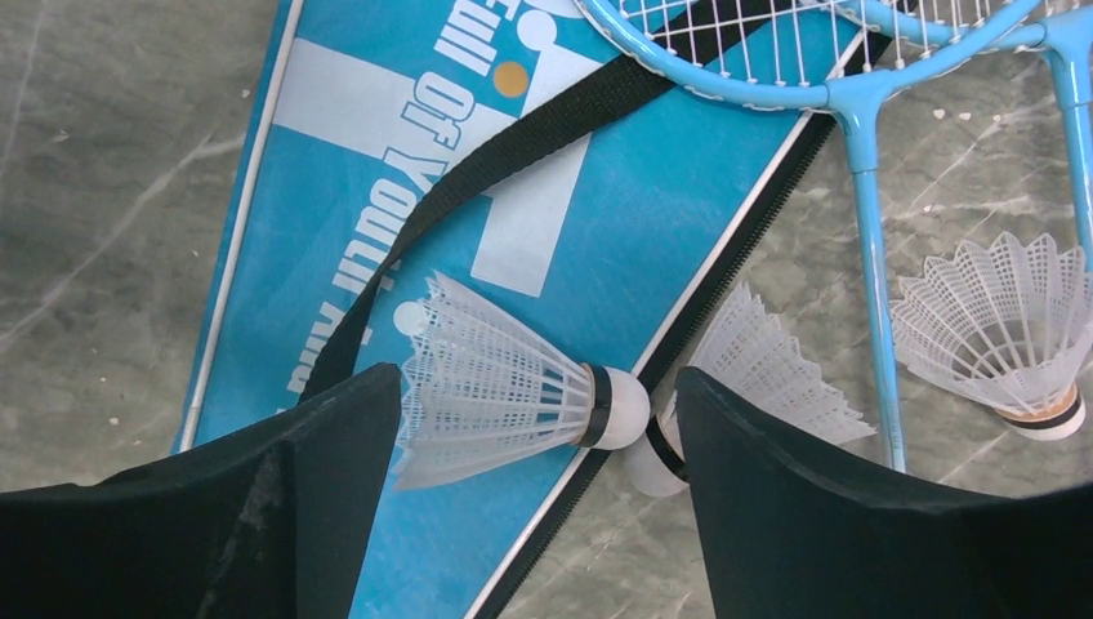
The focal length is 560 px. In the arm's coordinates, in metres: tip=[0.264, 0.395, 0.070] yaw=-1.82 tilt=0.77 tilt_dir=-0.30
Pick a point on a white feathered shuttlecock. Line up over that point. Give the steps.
White feathered shuttlecock: at (503, 400)
Going straight down, the gripper lands at: (534, 369)
Offset right in the picture ≈ -0.008 m
Offset up in the picture ≈ -0.007 m
Picture right, in the arm's axes = (cos(yaw), sin(yaw)) = (cos(-1.82), sin(-1.82)) = (-0.247, -0.969)
Picture up, in the arm's axes = (-sin(yaw), cos(yaw)) = (0.969, -0.247)
Move = offset right × picture right + offset up × picture up = -0.008 × (-0.247, -0.969) + (-0.007) × (0.969, -0.247) = (-0.005, 0.009) m
Goal = tip + move = (0.264, 0.395) + (-0.005, 0.009) = (0.259, 0.404) m
Length of the move = √((-0.005)² + 0.009²) = 0.010 m
Lined up already (within 0.02 m)? 0.010 < 0.02, so yes
